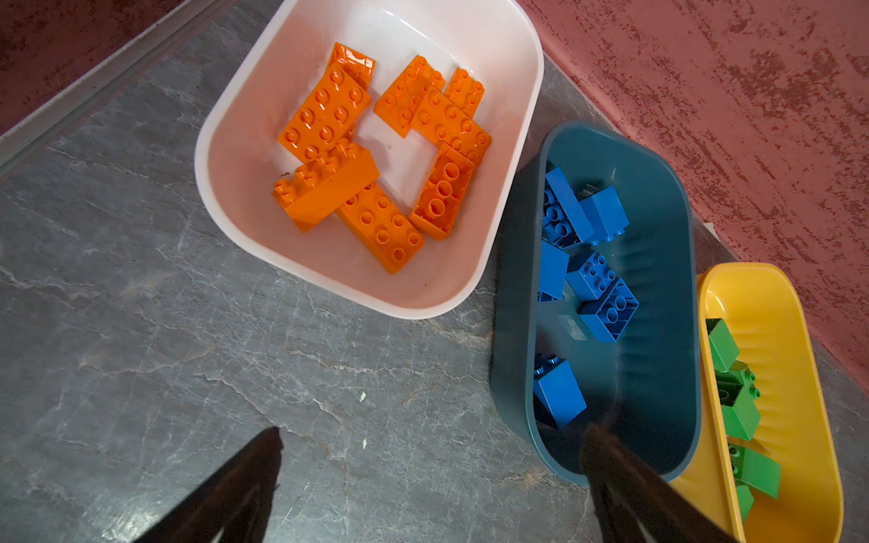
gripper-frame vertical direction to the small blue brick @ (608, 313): down
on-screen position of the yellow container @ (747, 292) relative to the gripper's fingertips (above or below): above
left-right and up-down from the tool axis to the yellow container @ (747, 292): 350 mm to the right / 84 mm down
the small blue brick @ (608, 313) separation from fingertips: 242 mm
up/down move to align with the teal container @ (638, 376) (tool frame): 120 mm down
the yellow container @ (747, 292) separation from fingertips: 424 mm
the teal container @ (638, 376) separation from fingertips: 269 mm
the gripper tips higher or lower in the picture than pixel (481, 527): higher
